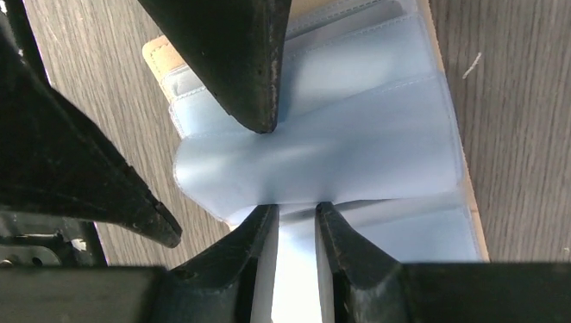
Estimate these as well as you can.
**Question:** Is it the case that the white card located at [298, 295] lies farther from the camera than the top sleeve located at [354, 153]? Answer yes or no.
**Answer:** yes

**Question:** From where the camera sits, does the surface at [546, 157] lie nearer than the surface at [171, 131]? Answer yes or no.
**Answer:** yes

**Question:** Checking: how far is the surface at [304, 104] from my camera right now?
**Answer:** 0.131 m

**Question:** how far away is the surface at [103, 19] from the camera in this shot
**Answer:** 0.152 m

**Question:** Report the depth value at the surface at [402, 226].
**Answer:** 0.144 m

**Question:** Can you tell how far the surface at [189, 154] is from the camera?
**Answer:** 0.151 m

